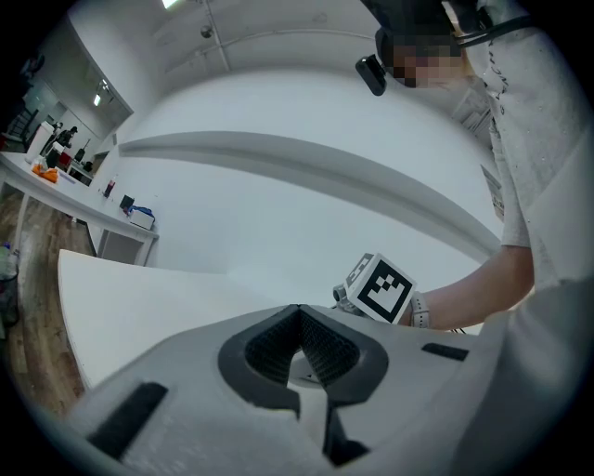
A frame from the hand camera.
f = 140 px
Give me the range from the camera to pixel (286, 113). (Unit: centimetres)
About 66.8 centimetres

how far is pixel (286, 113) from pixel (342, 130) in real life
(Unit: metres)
About 0.350 metres

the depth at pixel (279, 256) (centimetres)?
About 63.9 centimetres

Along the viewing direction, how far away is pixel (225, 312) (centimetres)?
About 26.3 centimetres

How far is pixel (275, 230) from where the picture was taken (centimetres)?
About 67.4 centimetres

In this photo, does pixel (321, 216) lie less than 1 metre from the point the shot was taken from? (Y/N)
Y

